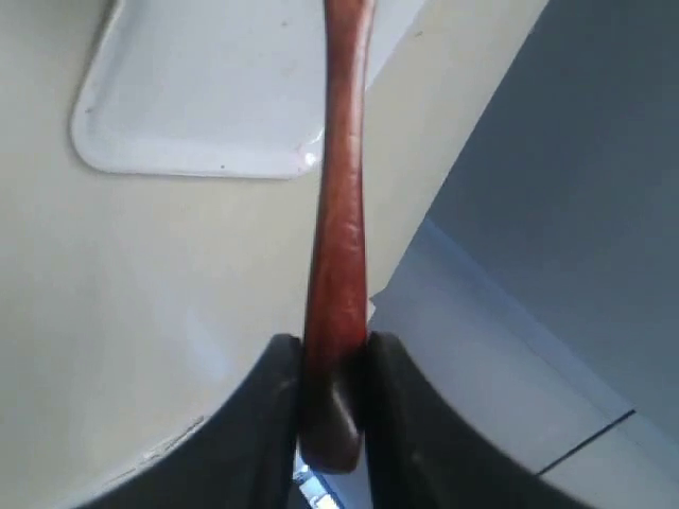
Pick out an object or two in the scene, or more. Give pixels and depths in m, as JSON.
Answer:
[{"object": "reddish-brown wooden spoon", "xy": [341, 211], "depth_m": 0.107}]

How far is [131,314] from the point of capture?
38.7 centimetres

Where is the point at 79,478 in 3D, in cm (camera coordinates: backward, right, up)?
(-51.5, -25.3, -24.0)

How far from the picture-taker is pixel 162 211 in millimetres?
333

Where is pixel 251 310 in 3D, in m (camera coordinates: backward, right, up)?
(-0.522, -0.086, -0.077)

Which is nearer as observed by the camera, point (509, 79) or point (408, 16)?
point (408, 16)

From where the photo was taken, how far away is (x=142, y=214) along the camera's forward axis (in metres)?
0.323

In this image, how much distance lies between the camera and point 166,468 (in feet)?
0.221

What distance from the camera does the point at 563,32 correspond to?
72.7 cm

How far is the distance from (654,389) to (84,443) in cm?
80.9

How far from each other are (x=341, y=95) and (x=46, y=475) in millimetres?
503

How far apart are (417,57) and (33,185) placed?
28.2 centimetres

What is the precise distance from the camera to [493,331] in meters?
1.062

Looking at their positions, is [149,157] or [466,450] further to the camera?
[149,157]

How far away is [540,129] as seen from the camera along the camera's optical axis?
80.4cm

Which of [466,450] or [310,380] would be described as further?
[310,380]

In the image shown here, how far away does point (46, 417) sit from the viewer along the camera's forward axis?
40.2 centimetres

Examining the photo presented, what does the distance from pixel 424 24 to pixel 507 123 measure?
1.660 feet
